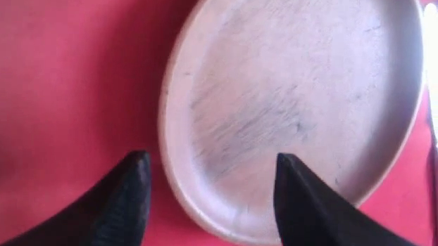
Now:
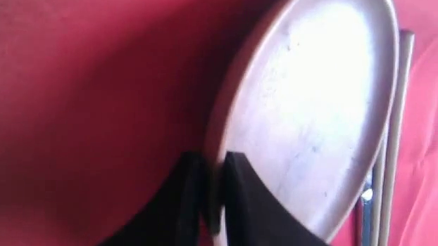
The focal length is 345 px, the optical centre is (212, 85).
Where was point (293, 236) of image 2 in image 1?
on the gripper
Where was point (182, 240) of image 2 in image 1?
on the gripper
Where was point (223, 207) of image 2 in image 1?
on the gripper
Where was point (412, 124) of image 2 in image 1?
out of view
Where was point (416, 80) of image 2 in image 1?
out of view
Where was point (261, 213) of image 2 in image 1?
on the gripper
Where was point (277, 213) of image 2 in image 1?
on the gripper
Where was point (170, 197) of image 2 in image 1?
on the gripper
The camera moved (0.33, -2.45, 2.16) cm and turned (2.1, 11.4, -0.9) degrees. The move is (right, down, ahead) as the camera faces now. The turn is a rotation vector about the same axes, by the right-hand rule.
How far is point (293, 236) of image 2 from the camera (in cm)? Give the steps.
In image 1: it moves with the camera, so can't triangulate
Depth: about 7.0 cm
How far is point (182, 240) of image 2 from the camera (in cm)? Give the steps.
In image 1: it moves with the camera, so can't triangulate
Depth: about 7.0 cm
